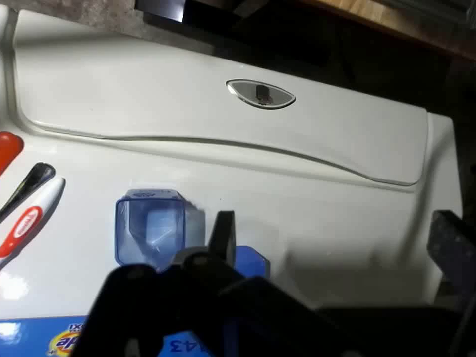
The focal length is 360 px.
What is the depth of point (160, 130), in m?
0.422
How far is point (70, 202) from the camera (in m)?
0.395
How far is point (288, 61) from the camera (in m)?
1.279
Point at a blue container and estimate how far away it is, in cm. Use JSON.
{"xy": [149, 208], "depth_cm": 41.6}
